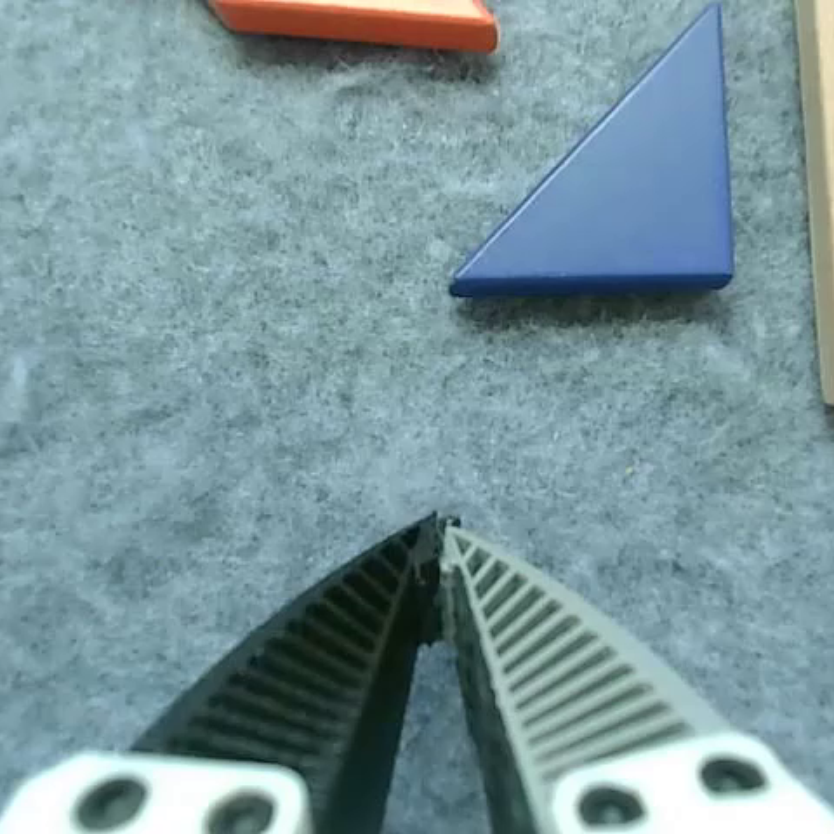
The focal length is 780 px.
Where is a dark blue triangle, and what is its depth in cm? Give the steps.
Position in the image: (626, 198)
Endpoints: (579, 143), (727, 283)
Span in the image = √((727 − 579)² + (283 − 143)²) = 204 px
True span ≈ 3.4 cm
Distance = focal length × true span / span in the image = 780 × 3.4 / 204 = 13.0 cm
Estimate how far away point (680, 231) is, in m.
0.13
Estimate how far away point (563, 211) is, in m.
0.13
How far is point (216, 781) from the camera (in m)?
0.07
